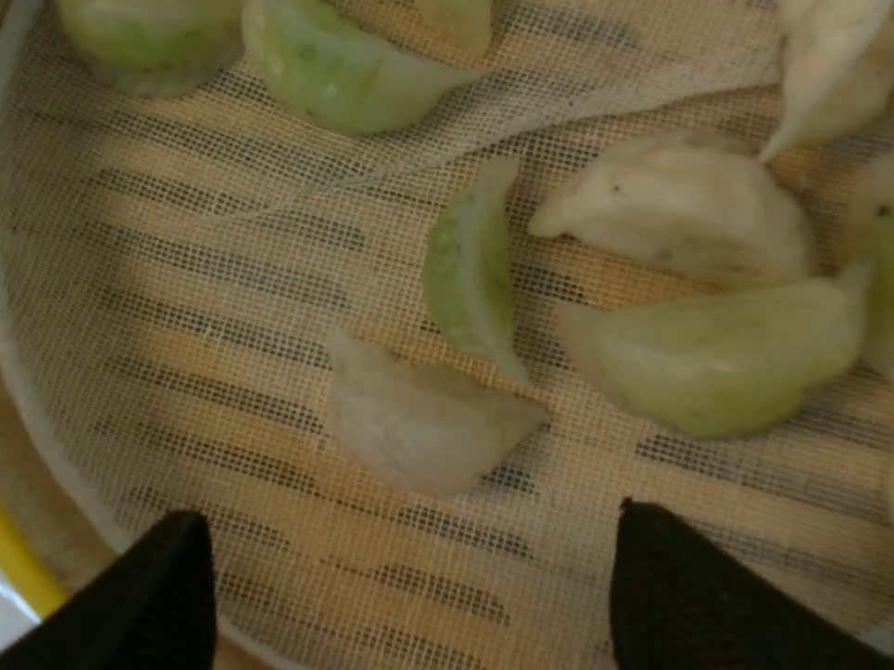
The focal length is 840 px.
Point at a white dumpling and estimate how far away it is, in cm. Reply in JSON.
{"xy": [676, 203], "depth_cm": 17.3}
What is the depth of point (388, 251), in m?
0.199
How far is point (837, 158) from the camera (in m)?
0.180
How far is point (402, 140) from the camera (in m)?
0.197
